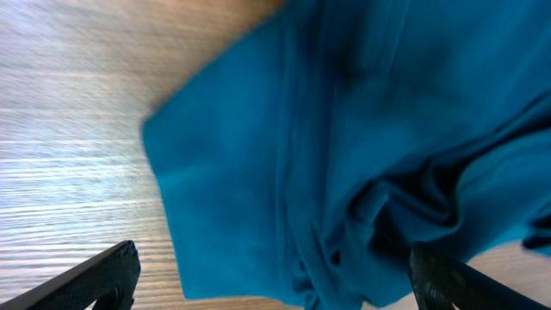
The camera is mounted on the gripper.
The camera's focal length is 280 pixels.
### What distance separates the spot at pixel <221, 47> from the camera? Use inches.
4.8 in

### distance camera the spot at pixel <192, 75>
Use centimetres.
12.6 cm

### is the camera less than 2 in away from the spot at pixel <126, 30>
no

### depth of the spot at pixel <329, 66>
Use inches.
5.4 in

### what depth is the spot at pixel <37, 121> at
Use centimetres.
11.8 cm

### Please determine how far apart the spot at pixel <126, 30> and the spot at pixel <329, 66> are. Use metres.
0.090 m

